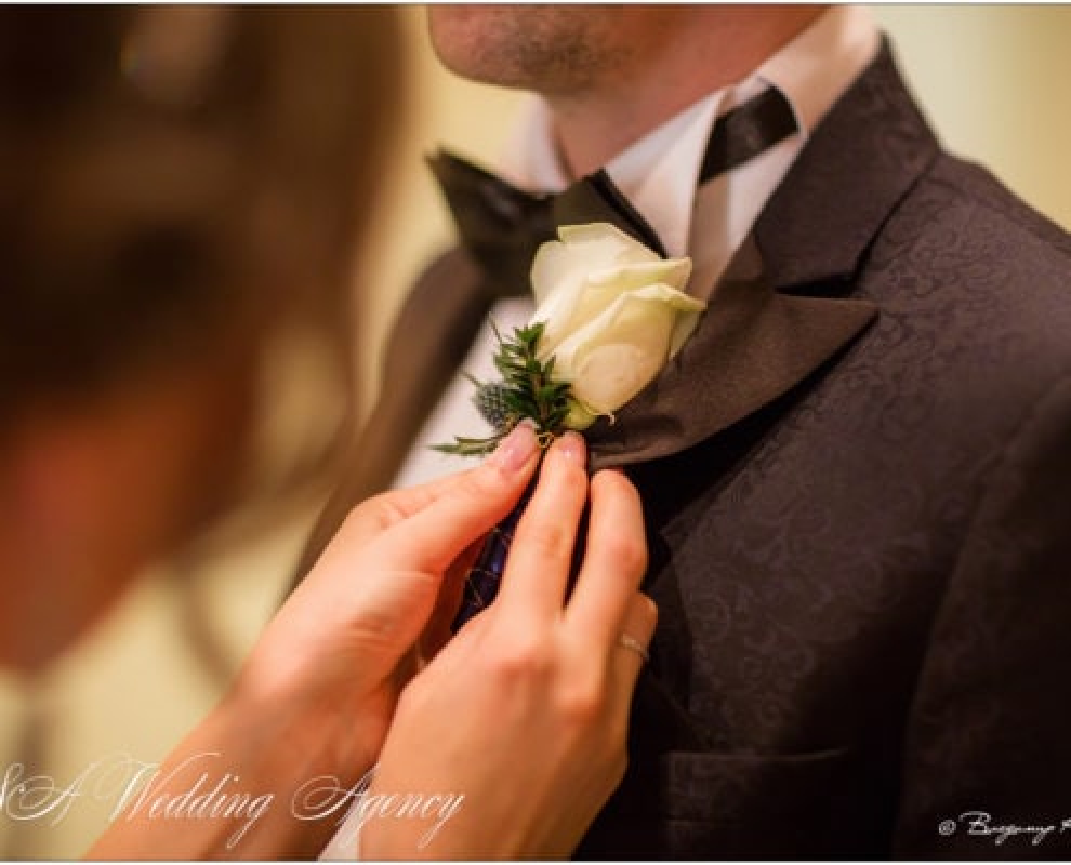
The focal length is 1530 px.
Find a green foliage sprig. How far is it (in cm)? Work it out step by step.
Pixel: (518, 394)
Endpoints: (481, 455), (541, 323)
Apparent span = √((541 - 481)² + (455 - 323)²) = 145 px
Real span ≈ 4.5 cm
Distance from the camera = focal length × real span / apparent span = 1530 × 4.5 / 145 = 47.5 cm
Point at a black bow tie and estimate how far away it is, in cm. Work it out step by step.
Pixel: (589, 200)
Endpoints: (464, 234), (792, 126)
Apparent span = √((792 - 464)² + (234 - 126)²) = 345 px
Real span ≈ 11.8 cm
Distance from the camera = focal length × real span / apparent span = 1530 × 11.8 / 345 = 52.3 cm
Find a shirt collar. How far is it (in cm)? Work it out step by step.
Pixel: (689, 132)
Endpoints: (529, 189), (875, 46)
Apparent span = √((875 - 529)² + (189 - 46)²) = 374 px
Real span ≈ 12.5 cm
Distance from the camera = focal length × real span / apparent span = 1530 × 12.5 / 374 = 51.1 cm
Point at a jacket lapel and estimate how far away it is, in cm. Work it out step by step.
Pixel: (786, 280)
Endpoints: (639, 461), (911, 107)
Apparent span = √((911 - 639)² + (461 - 107)²) = 446 px
Real span ≈ 14.3 cm
Distance from the camera = focal length × real span / apparent span = 1530 × 14.3 / 446 = 49.1 cm
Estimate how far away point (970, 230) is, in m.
0.49
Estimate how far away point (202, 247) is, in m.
0.43
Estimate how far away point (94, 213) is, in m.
0.41
